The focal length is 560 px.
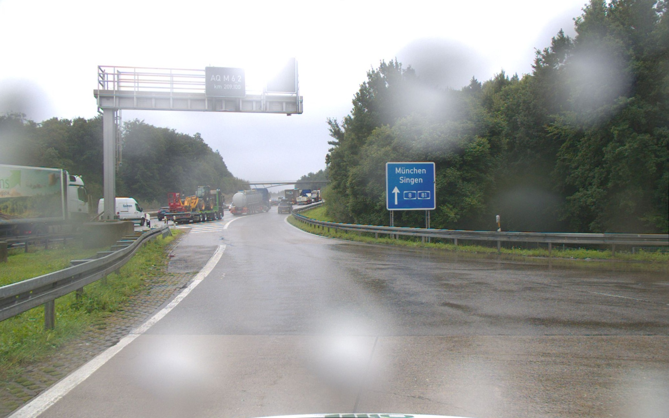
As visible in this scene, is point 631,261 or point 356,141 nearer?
point 631,261

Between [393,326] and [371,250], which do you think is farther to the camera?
[371,250]

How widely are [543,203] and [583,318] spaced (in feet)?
105

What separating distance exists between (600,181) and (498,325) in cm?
3242

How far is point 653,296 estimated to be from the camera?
389 inches

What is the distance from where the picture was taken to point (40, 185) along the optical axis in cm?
3068

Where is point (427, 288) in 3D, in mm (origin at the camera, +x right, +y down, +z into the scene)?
(1675, 1512, 10751)

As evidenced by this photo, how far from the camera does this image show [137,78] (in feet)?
82.2

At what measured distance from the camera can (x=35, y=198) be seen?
99.3 ft

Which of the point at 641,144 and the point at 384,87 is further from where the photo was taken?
the point at 384,87

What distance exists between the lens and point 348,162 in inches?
1731

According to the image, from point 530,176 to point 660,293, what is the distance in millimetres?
30809

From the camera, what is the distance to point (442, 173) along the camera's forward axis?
31876 millimetres

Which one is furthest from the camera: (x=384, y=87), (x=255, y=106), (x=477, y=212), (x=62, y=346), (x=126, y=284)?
(x=384, y=87)

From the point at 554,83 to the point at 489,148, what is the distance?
10.6m

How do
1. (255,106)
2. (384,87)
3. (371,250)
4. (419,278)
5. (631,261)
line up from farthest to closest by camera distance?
(384,87) > (371,250) > (255,106) > (631,261) > (419,278)

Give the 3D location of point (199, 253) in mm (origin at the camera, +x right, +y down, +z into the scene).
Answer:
(-4851, 1577, 19412)

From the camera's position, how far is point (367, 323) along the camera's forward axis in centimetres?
754

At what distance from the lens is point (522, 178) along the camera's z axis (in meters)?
39.9

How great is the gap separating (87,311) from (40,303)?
206 cm

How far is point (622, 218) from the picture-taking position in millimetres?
36097

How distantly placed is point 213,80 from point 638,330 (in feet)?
69.4

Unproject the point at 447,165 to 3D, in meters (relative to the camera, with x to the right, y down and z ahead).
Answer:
(6.16, -2.15, 32.12)
